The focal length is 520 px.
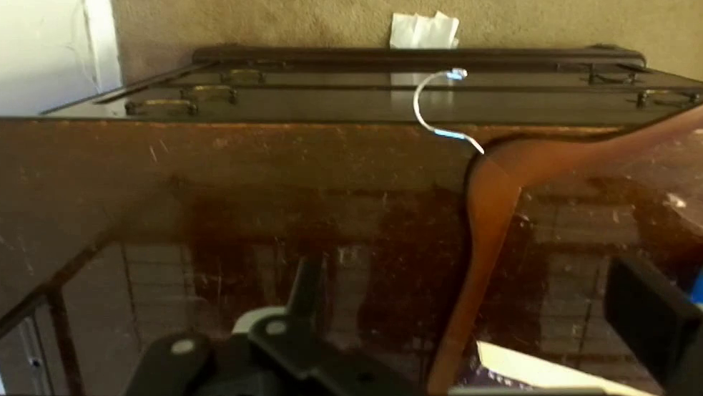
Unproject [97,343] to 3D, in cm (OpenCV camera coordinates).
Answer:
(-25.5, 14.6, 53.4)

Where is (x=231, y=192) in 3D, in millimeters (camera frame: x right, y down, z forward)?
(-104, -5, 460)

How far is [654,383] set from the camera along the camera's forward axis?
1.681 ft

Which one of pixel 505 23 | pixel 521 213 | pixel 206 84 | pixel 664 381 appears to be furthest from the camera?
pixel 505 23

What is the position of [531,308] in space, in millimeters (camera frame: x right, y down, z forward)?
(170, 104, 489)

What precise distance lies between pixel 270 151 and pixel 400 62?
693mm

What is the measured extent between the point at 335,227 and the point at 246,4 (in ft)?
2.786

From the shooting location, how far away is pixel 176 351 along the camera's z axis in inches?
4.11

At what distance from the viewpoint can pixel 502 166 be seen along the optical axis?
1.389 feet

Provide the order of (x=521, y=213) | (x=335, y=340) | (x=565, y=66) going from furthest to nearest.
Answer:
(x=565, y=66) > (x=335, y=340) > (x=521, y=213)

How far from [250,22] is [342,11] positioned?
0.203 m

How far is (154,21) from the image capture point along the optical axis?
1.183 meters

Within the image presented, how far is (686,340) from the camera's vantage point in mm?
118

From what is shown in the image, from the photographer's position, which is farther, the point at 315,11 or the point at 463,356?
the point at 315,11

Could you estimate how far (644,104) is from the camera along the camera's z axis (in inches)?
24.59

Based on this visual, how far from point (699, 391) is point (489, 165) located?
351 millimetres

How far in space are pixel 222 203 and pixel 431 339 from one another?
235mm

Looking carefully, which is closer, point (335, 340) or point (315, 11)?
point (335, 340)

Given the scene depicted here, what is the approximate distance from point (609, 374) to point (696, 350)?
19.28 inches

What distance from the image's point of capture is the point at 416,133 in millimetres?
428

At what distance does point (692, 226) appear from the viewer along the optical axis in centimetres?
44.6

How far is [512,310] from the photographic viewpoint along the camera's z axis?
1.610ft

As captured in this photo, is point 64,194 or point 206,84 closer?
point 64,194
